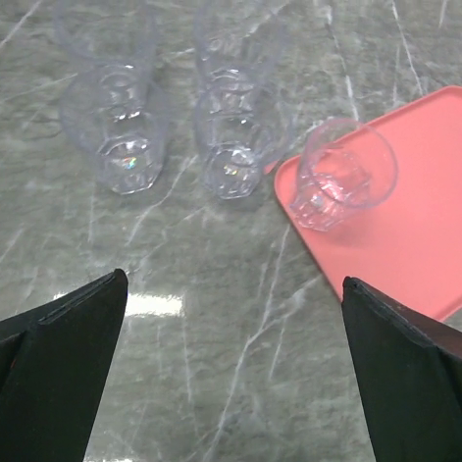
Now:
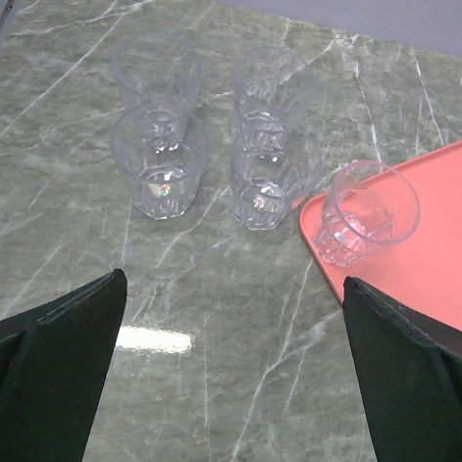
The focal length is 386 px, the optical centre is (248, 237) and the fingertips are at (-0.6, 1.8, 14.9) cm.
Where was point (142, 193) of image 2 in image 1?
[105, 168]
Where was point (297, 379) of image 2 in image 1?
[279, 347]
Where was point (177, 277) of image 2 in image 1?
[149, 253]
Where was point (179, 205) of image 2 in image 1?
[144, 178]
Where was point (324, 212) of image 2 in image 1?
[299, 175]
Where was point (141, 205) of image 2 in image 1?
[105, 180]
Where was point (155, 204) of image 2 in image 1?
[119, 179]
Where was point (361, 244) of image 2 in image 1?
[339, 207]
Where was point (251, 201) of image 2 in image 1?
[222, 169]
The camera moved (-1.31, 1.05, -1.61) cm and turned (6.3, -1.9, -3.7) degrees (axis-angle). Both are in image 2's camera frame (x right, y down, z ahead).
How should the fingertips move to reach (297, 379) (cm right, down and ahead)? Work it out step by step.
In image 1: (279, 347)
Lens distortion: small
Corrected for the turn = (279, 347) rotated by (-6.3, 1.9, 3.7) degrees = (285, 397)
Parallax in y = 397 - 379 = 18 px
Pixels from centre = 397 - 237 = 160 px
Depth = (focal length * move down - pixels from centre * move ahead) / parallax = (386 * 1.05 - 160 * (-1.61)) / 18 = (405.3 - (-257.6)) / 18 = 662.9 / 18 = 36.8 cm
Right of the camera = (x - centre x) * depth / focal length = (297 - 248) * 36.8 / 386 = 4.7 cm
Down from the camera = (y - centre y) * depth / focal length = (379 - 237) * 36.8 / 386 = 13.5 cm
Offset = (right, down, depth) - fingertips = (4.7, 13.5, 36.8) - (-0.6, 1.8, 14.9) = (5.3, 11.7, 21.9) cm
Between the fingers? no
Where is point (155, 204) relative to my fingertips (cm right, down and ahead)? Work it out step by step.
In image 1: (119, 179)
Lens distortion: small
Corrected for the turn = (119, 179) rotated by (-6.3, 1.9, 3.7) degrees = (137, 215)
Parallax in x = 137 - 155 = -18 px
Pixels from centre = 137 - 248 = -111 px
Depth = (focal length * move right - pixels from centre * move ahead) / parallax = (386 * (-1.31) - (-111) * (-1.61)) / (-18) = (-505.66 - 178.71) / (-18) = -684.37 / (-18) = 38.0 cm
Right of the camera = (x - centre x) * depth / focal length = (155 - 248) * 38.0 / 386 = -9.2 cm
Down from the camera = (y - centre y) * depth / focal length = (204 - 237) * 38.0 / 386 = -3.2 cm
Offset = (right, down, depth) - fingertips = (-9.2, -3.2, 38.0) - (-0.6, 1.8, 14.9) = (-8.6, -5.0, 23.1) cm
Between the fingers? no
